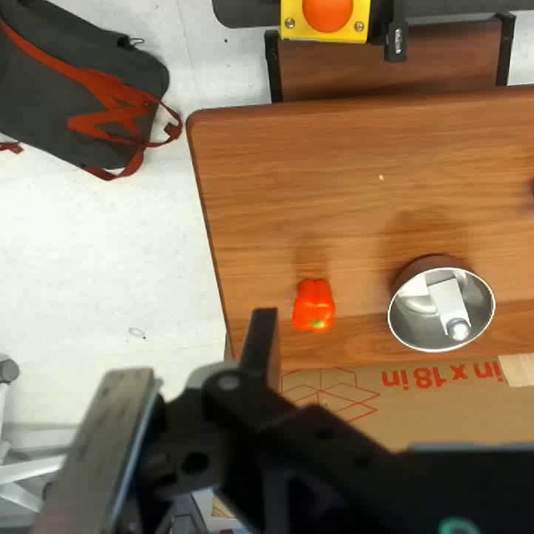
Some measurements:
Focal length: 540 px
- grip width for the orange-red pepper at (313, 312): 4.4 cm
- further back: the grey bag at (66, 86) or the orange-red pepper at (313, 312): The grey bag
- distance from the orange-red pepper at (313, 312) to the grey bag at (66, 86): 86.5 cm
